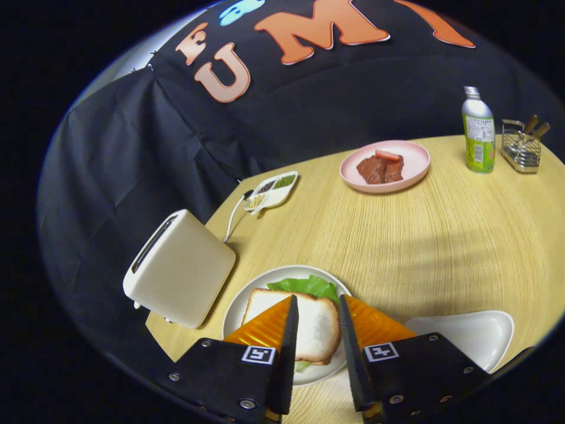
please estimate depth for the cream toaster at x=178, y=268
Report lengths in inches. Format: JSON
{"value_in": 11.3}
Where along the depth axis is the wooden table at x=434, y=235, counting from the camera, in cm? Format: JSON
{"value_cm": 20.4}
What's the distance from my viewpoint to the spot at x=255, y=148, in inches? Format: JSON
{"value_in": 37.3}
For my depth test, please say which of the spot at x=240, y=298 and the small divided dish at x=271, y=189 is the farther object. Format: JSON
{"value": "small divided dish at x=271, y=189"}
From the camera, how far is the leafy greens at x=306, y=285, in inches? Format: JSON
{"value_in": 9.7}
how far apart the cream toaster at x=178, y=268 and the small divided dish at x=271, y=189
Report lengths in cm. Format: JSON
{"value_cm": 36.5}
